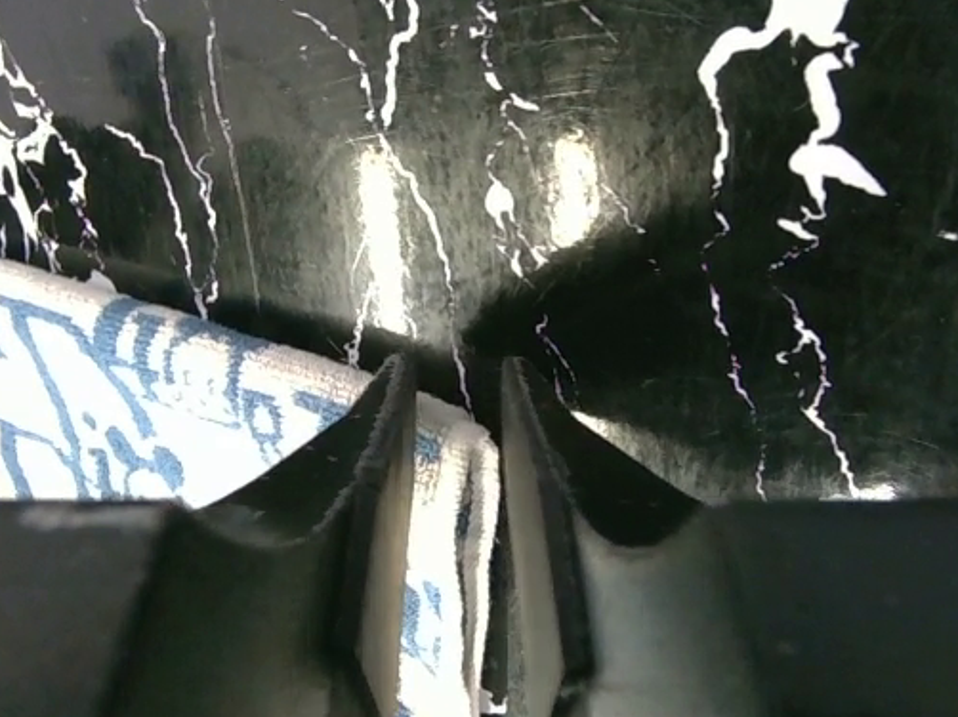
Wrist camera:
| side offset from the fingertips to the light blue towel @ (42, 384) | Left 4.9in. |
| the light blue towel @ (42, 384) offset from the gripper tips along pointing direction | 1.5in. |
